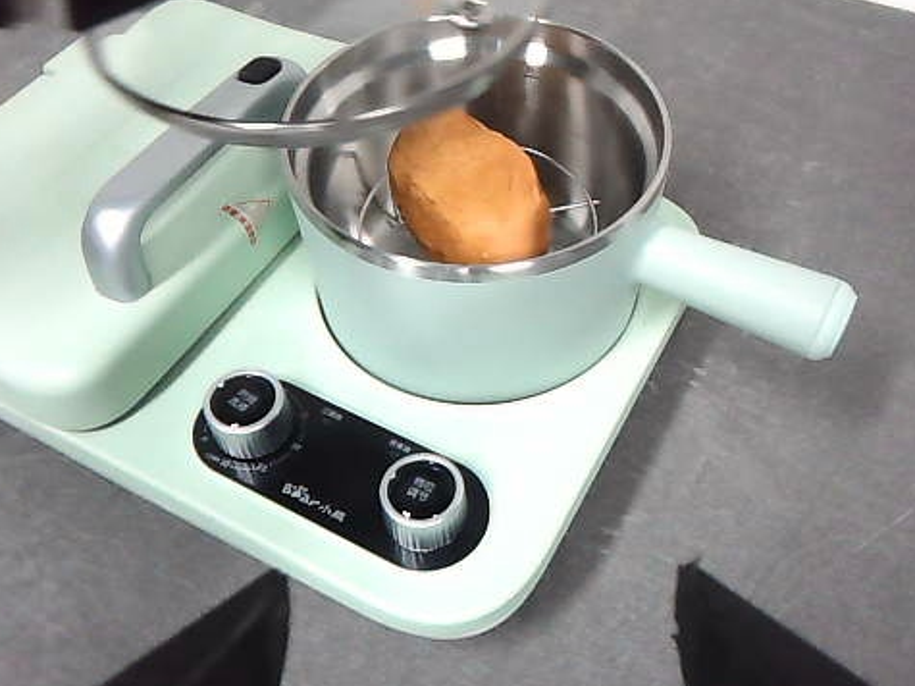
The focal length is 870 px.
My hand camera: how far up or down to the orange-brown potato from my aim? -> 24 millimetres up.
How far away from the viewer does the orange-brown potato sit? -> ~341 millimetres.
Compute the lateral displacement of the orange-brown potato from the center of the fingertips. -> 5 millimetres to the left.
